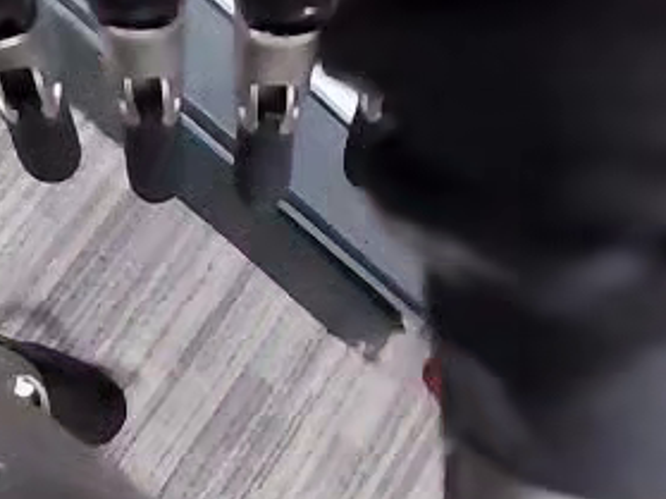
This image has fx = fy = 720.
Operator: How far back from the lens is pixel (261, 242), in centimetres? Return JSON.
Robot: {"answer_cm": 58}
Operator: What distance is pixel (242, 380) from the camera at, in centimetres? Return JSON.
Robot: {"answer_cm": 60}
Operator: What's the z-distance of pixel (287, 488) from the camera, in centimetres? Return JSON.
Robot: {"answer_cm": 60}
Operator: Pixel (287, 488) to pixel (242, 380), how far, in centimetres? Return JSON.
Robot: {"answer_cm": 10}
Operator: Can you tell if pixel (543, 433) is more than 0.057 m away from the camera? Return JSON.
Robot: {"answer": true}
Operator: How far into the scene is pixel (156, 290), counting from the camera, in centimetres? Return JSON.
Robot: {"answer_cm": 58}
